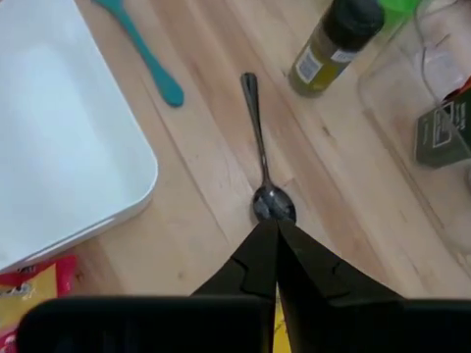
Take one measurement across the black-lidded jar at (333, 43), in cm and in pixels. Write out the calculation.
Physical size: about 4.1 cm
Opposite edges: (316, 27), (351, 59)
Apparent size = sqrt((351 - 316)^2 + (59 - 27)^2) = 47 px
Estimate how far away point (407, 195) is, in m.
0.340
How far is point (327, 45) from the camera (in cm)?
26.7
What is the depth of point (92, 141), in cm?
28.0
